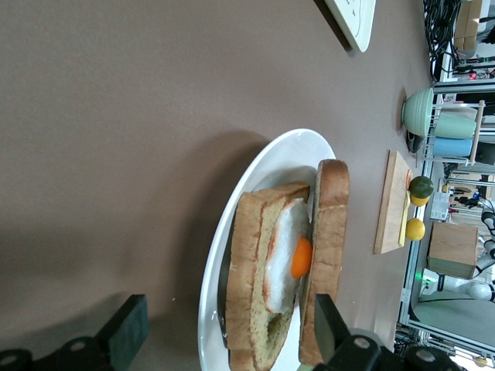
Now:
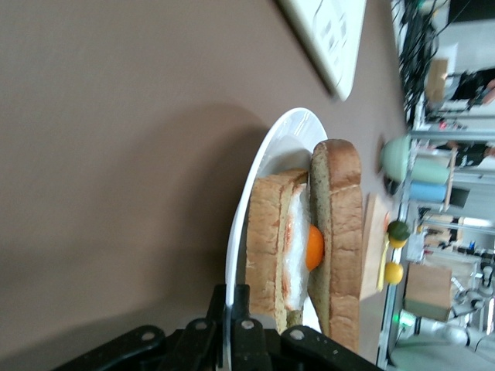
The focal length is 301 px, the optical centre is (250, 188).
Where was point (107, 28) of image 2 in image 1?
out of view
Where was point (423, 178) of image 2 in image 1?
[448, 134]
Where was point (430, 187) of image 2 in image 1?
[455, 142]
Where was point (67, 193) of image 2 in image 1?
[120, 144]
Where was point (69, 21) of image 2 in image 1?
out of view
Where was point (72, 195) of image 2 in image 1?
[124, 145]
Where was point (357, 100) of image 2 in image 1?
[377, 51]
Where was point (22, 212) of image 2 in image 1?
[89, 159]
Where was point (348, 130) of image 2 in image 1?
[367, 84]
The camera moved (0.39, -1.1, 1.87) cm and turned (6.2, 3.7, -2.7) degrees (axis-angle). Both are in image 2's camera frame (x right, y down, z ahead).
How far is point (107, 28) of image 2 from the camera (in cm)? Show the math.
Match in image 1: out of view, so can't triangulate
Estimated depth ≈ 12.7 cm
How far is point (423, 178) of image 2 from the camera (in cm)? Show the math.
Match in image 1: (448, 134)
Lens distortion: small
Without the rotation = (448, 134) rotated by (-6.2, -3.7, 2.7) degrees = (421, 177)
Disparity in x = 421 − 423 = -2 px, too small to triangulate
Estimated depth ≈ 102.4 cm
